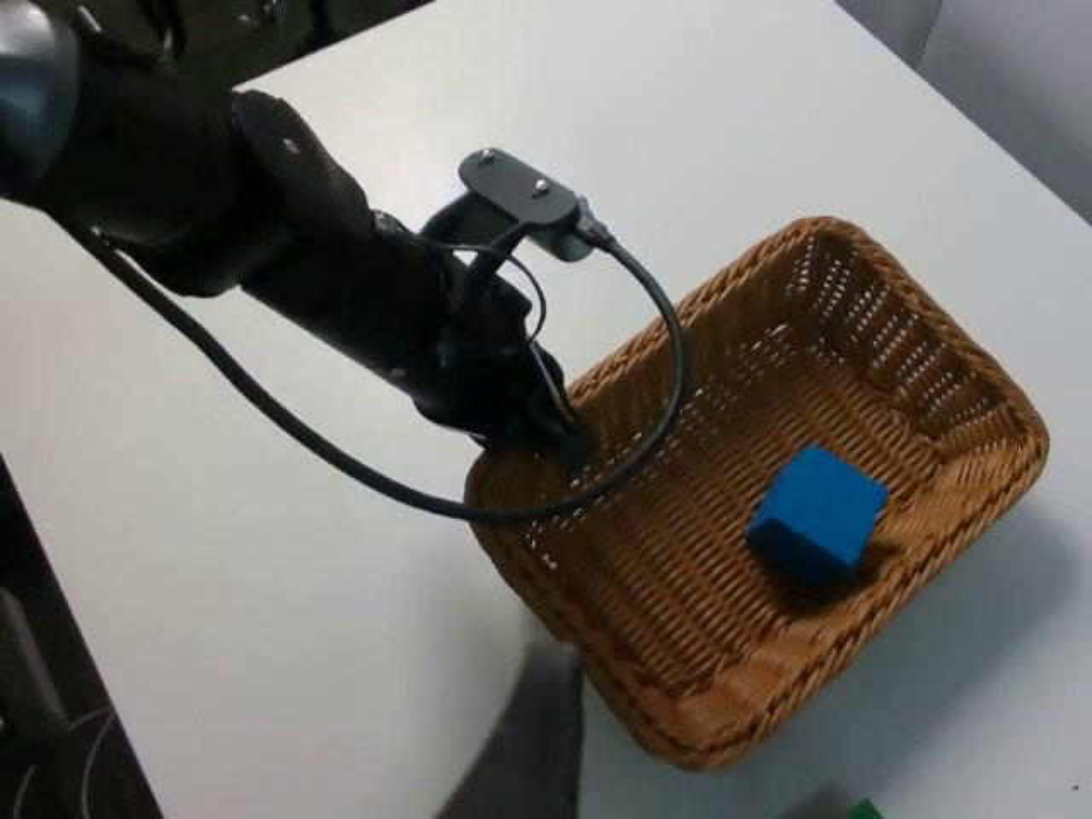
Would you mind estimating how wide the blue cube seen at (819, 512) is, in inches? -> 2.4
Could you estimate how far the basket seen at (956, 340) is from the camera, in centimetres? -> 60.4
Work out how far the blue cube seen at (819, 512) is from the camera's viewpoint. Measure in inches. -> 21.7
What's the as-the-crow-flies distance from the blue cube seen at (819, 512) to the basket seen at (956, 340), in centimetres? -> 14.3
